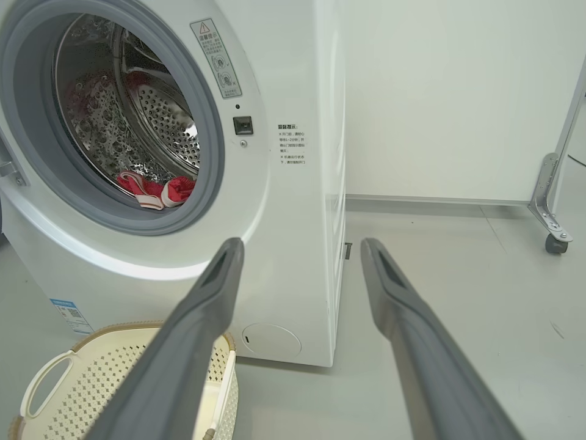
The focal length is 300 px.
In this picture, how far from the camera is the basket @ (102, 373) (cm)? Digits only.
49.6
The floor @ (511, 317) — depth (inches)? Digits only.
24.8
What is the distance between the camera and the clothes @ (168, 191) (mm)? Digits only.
494
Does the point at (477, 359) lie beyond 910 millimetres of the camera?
no
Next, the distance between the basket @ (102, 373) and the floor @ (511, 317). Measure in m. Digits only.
0.813
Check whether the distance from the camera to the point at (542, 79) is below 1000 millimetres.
yes
